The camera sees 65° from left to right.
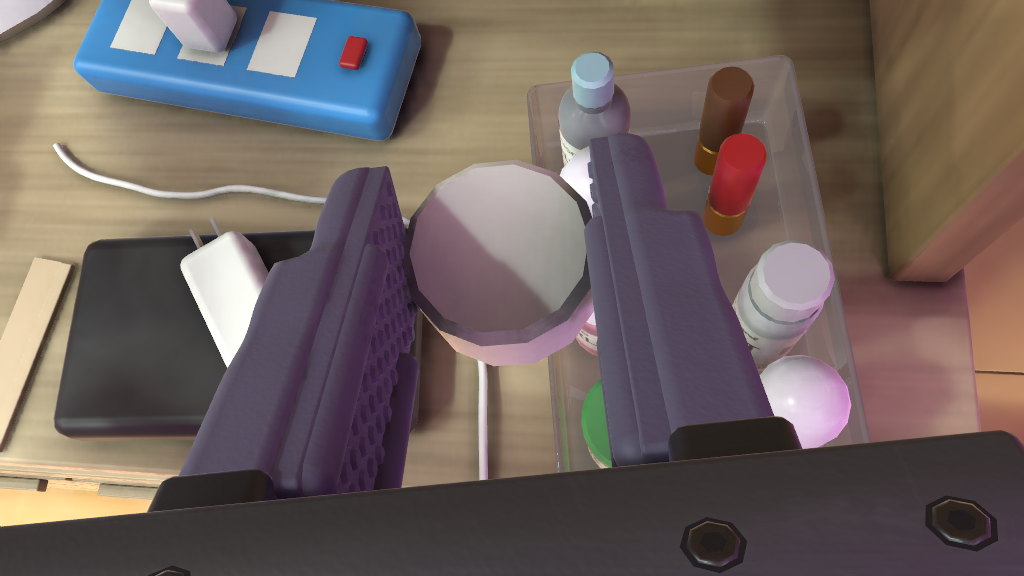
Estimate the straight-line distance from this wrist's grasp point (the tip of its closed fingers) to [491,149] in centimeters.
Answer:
31.6

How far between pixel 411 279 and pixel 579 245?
3.1 centimetres

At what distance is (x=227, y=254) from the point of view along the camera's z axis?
0.398 m

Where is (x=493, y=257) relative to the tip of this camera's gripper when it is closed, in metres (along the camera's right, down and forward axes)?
(-0.001, 0.008, -0.009)

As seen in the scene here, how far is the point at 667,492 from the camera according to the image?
0.065 meters

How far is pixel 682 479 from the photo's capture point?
0.215ft

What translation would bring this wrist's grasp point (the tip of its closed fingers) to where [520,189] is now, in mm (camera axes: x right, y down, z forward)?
(4, -4, -6)

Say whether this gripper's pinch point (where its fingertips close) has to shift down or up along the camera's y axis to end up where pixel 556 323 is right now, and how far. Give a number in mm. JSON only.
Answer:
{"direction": "down", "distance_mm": 20}

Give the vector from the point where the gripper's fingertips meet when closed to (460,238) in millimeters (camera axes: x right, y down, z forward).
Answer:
(-7, 5, -8)

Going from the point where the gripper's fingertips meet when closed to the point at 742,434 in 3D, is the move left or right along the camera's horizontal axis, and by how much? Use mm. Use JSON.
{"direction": "right", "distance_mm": 25}

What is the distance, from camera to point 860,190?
0.428m

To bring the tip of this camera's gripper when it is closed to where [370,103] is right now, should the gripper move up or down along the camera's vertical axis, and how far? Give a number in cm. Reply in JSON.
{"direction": "up", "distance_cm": 8.8}

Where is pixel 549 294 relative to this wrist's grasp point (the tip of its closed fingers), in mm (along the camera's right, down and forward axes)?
(9, 15, -13)

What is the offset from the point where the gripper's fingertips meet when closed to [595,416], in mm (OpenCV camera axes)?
(39, 69, 196)

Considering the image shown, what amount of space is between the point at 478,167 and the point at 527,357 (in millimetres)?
36

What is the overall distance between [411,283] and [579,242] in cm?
3.1

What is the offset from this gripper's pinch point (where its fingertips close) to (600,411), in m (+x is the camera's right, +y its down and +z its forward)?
(0.041, 0.067, 0.197)

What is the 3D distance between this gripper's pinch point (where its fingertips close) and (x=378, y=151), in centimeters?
33.3

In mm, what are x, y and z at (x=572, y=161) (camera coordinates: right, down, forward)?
(26, -55, 348)

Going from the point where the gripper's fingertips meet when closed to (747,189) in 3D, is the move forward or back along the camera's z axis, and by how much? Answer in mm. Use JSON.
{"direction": "forward", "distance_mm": 218}
